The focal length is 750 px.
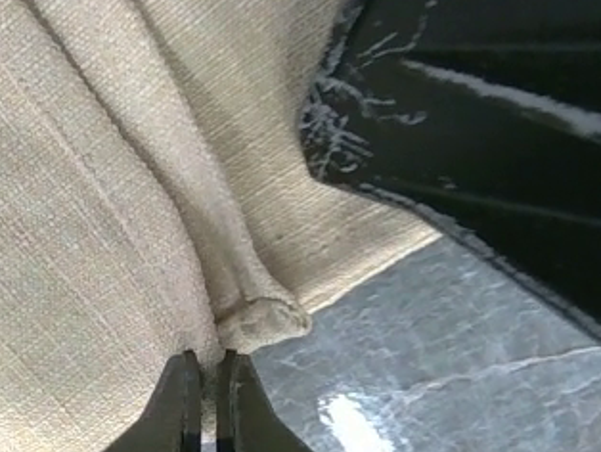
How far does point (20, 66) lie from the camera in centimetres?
12.7

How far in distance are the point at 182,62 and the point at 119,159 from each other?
0.021 metres

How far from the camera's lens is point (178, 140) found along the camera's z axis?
136mm

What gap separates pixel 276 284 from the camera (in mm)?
148

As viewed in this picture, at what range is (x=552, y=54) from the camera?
3.34 inches

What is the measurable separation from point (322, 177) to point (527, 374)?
0.240 ft

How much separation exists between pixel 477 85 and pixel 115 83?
0.068m

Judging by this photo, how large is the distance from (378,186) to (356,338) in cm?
5.4

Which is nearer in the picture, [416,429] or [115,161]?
[115,161]

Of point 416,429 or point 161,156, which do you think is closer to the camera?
point 161,156

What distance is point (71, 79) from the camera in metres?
0.130

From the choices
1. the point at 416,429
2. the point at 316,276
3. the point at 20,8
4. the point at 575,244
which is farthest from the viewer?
the point at 416,429

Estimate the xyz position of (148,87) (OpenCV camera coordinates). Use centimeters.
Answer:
(-2.7, -2.4, 13.2)

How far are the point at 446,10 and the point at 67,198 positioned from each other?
0.076 m

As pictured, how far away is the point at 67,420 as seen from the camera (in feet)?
0.485

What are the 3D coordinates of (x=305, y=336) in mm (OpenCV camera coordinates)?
(1, 24, 166)

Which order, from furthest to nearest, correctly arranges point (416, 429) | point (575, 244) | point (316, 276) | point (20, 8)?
point (416, 429), point (316, 276), point (20, 8), point (575, 244)

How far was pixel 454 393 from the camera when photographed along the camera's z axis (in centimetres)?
17.3

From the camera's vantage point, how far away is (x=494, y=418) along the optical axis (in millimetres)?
177

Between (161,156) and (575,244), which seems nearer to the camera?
(575,244)

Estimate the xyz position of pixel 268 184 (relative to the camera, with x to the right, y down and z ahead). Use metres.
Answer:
(-0.006, -0.008, 0.143)

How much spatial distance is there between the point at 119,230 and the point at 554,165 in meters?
0.079

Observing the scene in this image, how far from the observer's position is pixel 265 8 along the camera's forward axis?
0.425ft
